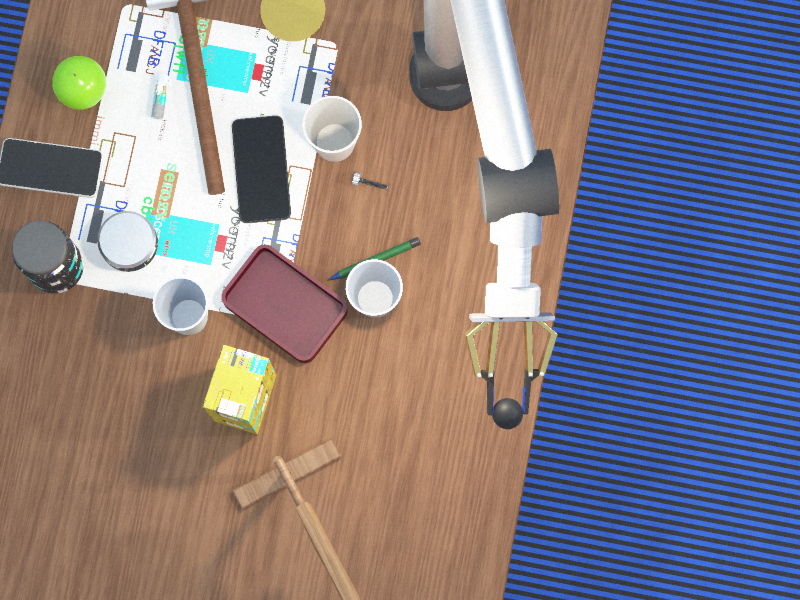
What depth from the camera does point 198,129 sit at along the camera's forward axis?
2904 millimetres

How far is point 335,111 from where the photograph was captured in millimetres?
2874

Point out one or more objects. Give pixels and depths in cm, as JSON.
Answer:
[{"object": "phone", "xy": [261, 169], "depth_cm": 290.4}, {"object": "marker", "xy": [380, 257], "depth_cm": 287.6}]

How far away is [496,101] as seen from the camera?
237.8cm

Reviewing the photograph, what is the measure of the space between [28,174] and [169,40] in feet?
0.950

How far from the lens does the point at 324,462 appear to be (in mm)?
2823

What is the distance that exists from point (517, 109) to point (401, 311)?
0.564 meters

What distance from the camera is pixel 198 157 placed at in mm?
2916

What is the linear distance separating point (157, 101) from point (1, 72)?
3.292ft

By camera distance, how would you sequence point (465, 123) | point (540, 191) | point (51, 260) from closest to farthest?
point (540, 191)
point (51, 260)
point (465, 123)

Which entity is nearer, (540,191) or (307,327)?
(540,191)

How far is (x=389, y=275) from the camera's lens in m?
2.830

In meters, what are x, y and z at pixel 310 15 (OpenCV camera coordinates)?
(-0.134, -0.425, 2.950)

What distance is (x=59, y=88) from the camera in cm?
287.3

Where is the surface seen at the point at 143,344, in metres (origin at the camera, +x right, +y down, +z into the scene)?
(-0.372, 0.065, 2.868)

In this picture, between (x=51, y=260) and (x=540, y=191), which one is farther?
(x=51, y=260)

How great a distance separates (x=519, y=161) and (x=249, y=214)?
0.615 meters

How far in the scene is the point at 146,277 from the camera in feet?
9.462
